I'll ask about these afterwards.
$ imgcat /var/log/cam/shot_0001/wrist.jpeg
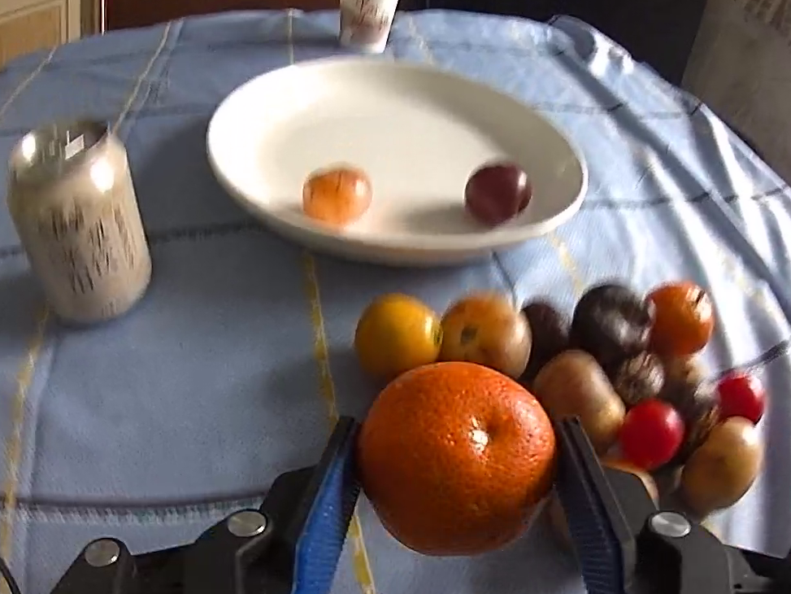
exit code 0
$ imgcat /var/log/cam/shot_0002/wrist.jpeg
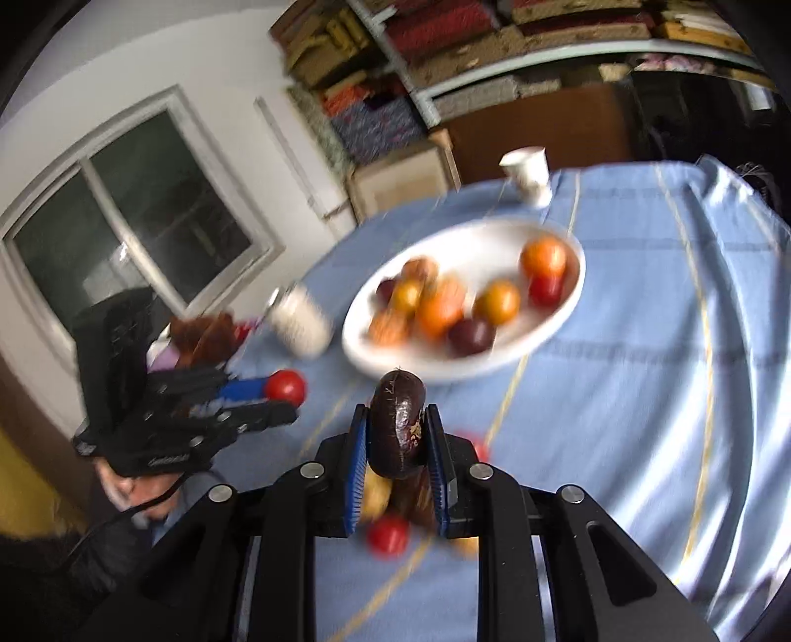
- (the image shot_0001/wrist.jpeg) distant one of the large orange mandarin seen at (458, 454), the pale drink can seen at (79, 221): pale drink can
